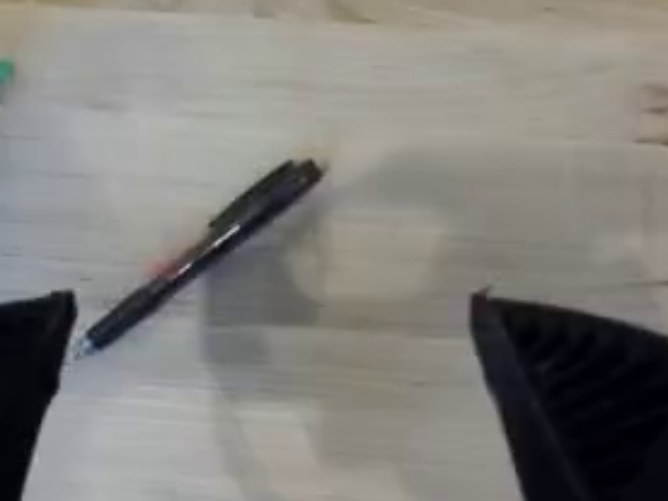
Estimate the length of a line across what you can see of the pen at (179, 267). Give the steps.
Actual span: about 13.4 cm
Edges: (78, 346), (315, 162)
Span in pixels = sqrt((315 - 78)^2 + (346 - 162)^2) = 300 px
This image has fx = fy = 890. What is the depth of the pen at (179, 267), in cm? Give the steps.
Distance from the camera = focal length * actual span / span in pixels = 890 * 13.4 / 300 = 39.8 cm
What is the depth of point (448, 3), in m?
0.390
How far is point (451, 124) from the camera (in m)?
0.390
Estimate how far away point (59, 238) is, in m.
0.404
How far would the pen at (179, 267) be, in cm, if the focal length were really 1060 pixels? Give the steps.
Distance from the camera = focal length * actual span / span in pixels = 1060 * 13.4 / 300 = 47.3 cm
